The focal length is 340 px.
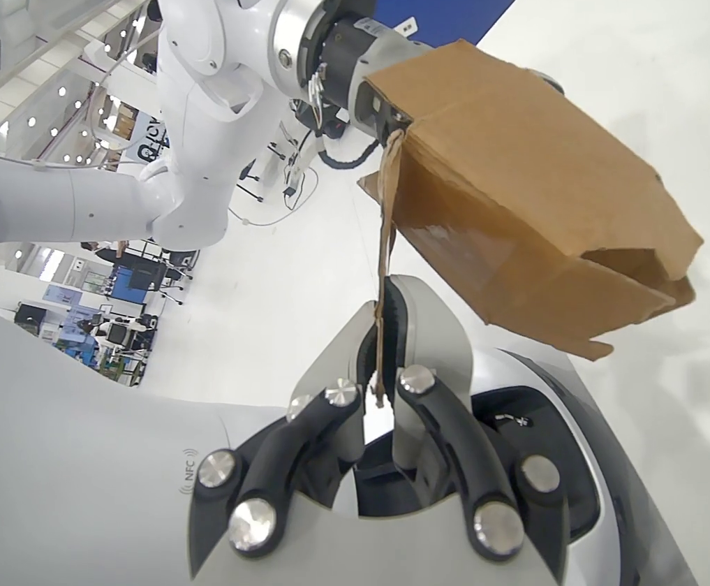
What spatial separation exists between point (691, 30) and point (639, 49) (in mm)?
48

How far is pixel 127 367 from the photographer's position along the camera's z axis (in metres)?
4.20

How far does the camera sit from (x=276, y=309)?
7.357ft

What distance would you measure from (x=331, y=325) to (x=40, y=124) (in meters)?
5.79

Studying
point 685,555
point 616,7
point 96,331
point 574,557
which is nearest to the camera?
point 685,555

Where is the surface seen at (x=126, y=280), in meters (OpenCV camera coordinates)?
(-2.799, -0.172, 4.157)

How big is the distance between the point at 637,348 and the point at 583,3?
1.484 feet

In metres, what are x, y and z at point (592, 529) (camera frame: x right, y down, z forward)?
(0.384, 0.380, 0.497)

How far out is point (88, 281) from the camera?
449.1cm

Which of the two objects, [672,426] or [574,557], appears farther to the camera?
[574,557]

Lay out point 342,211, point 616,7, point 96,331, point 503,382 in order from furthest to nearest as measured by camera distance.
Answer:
point 96,331
point 342,211
point 503,382
point 616,7

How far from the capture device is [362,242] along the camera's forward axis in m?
1.78

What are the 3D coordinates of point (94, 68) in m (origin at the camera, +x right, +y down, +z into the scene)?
(-3.709, -3.204, 4.625)

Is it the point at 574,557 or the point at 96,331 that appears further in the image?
the point at 96,331

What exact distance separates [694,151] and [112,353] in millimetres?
5169

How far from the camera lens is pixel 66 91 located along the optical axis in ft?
15.39

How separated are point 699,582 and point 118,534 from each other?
41.4 centimetres

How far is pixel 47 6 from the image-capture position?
14.060 feet

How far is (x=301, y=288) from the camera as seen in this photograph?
6.843ft

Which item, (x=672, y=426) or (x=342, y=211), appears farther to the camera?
(x=342, y=211)

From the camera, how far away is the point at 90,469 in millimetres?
247

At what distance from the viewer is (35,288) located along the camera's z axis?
400.4cm

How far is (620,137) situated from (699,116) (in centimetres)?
6.5
